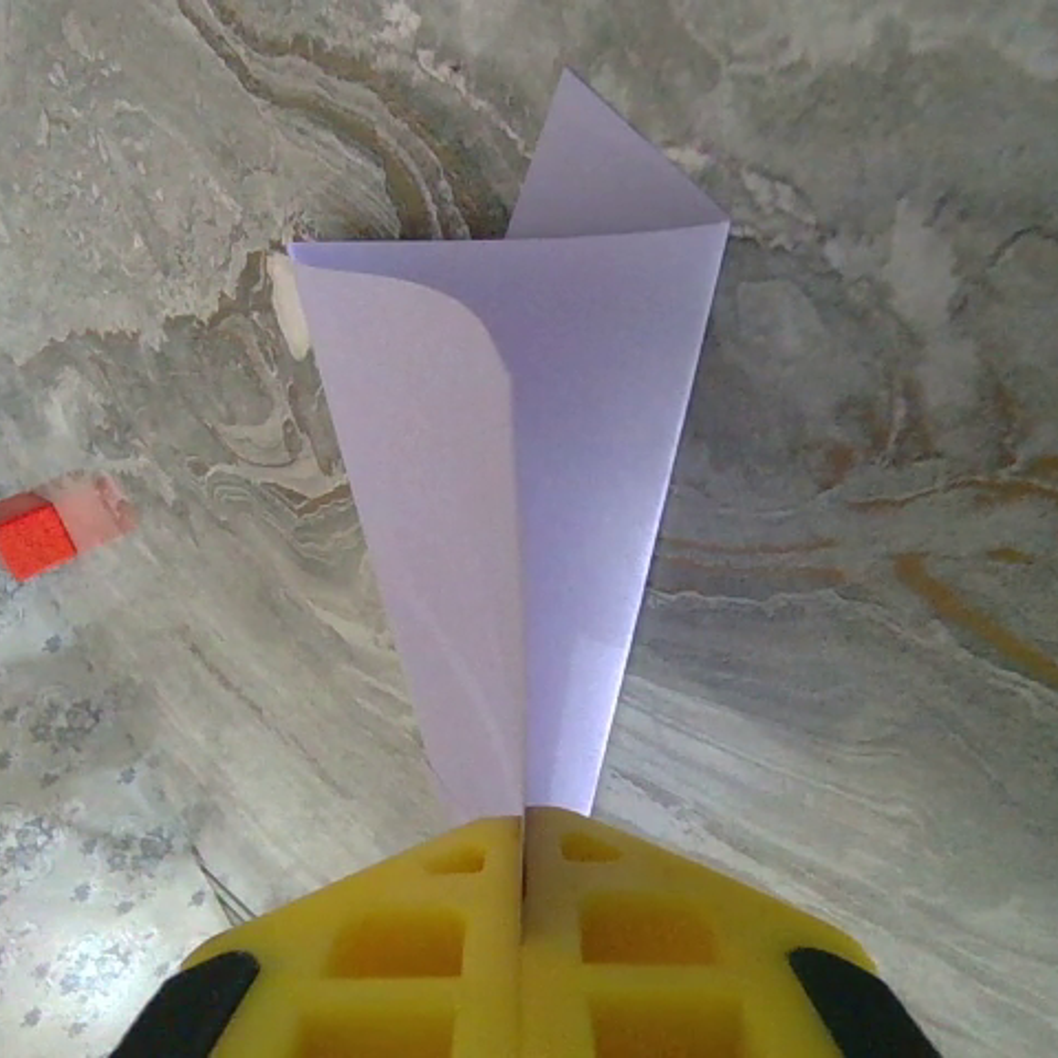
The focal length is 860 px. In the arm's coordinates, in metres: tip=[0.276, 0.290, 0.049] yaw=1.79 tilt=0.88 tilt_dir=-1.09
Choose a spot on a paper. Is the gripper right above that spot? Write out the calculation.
Paper: at (505, 375)
Where the gripper would land: (716, 700)
Gap right in the image ≈ -0.028 m
Gap up in the image ≈ 0.038 m
Image right, in the arm's axes = (cos(yaw), sin(yaw)) = (cos(1.79), sin(1.79)) = (-0.217, 0.976)
Image up, in the arm's axes = (-sin(yaw), cos(yaw)) = (-0.976, -0.217)
Move = gap right × image right + gap up × image up = -0.028 × (-0.217, 0.976) + 0.038 × (-0.976, -0.217) = (-0.031, -0.036) m
Target = tip + move = (0.276, 0.290) + (-0.031, -0.036) = (0.245, 0.254) m
Distance to move = √((-0.031)² + (-0.036)²) = 0.048 m
Lined up (within 0.02 m)? 0.048 ≥ 0.02, so no
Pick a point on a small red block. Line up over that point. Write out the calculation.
Small red block: at (20, 527)
Where the gripper would land: (716, 700)
Gap right in the image ≈ -0.368 m
Gap up in the image ≈ -0.158 m (as if seen from straight overhead; perspective puts the point's pixel above the landing spot)
Image right, in the arm's axes = (cos(yaw), sin(yaw)) = (cos(1.79), sin(1.79)) = (-0.217, 0.976)
Image up, in the arm's axes = (-sin(yaw), cos(yaw)) = (-0.976, -0.217)
Move = gap right × image right + gap up × image up = -0.368 × (-0.217, 0.976) + (-0.158) × (-0.976, -0.217) = (0.234, -0.325) m
Target = tip + move = (0.276, 0.290) + (0.234, -0.325) = (0.510, -0.035) m
Distance to move = √(0.234² + (-0.325)²) = 0.400 m
Already lined up (within 0.02 m)? 0.400 ≥ 0.02, so no
